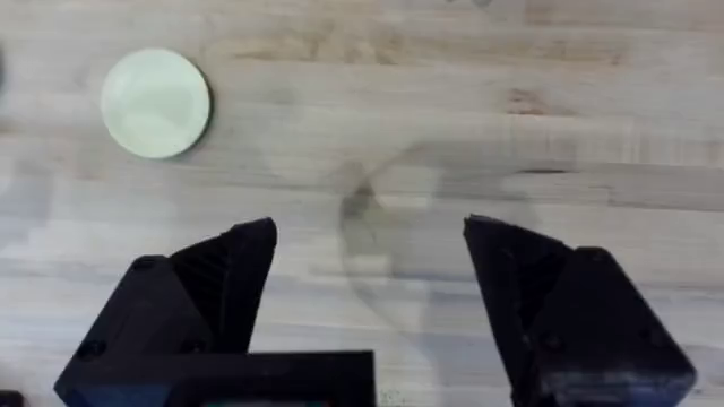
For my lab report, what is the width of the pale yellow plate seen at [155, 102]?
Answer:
Around 12.3 centimeters.
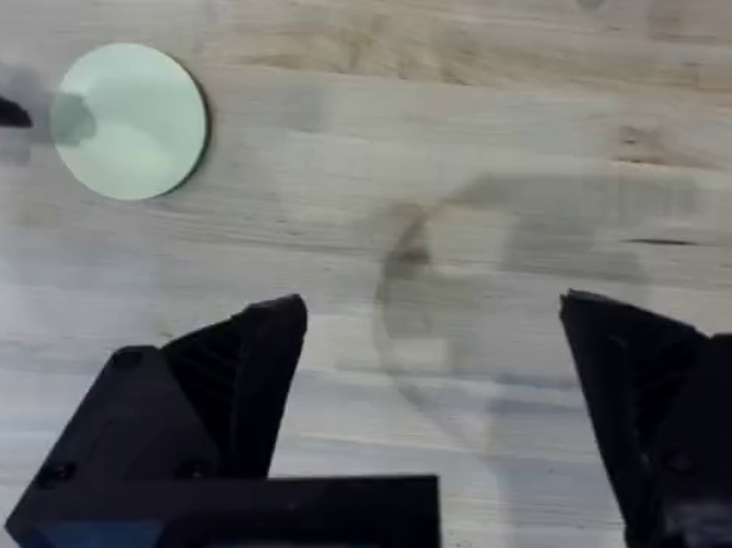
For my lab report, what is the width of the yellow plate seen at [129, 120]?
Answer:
Around 12.1 centimeters.
